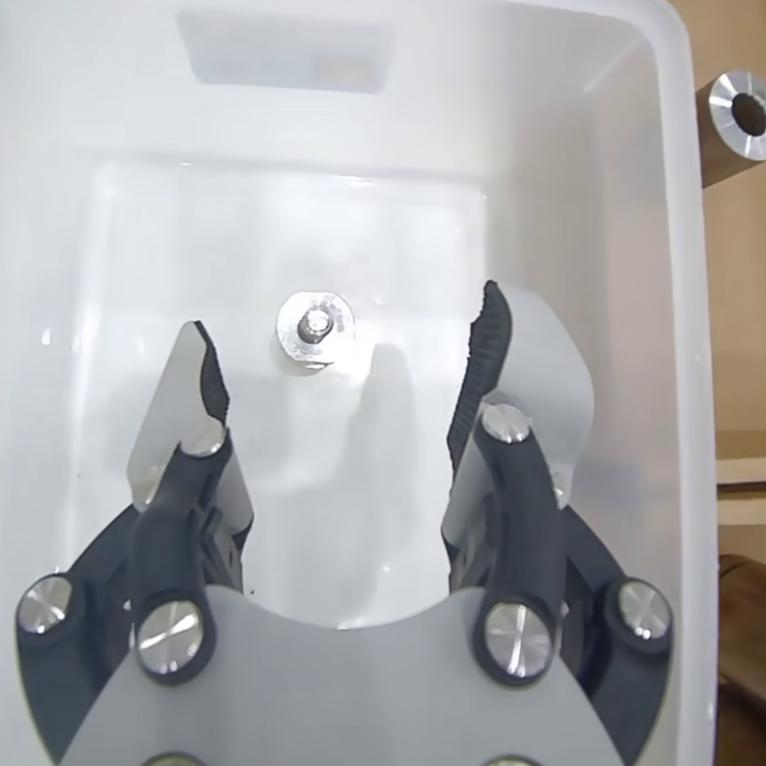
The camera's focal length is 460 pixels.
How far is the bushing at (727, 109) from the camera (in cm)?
17.9
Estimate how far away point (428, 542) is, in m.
0.189
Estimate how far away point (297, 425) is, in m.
0.189
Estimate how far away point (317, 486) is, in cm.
18.7
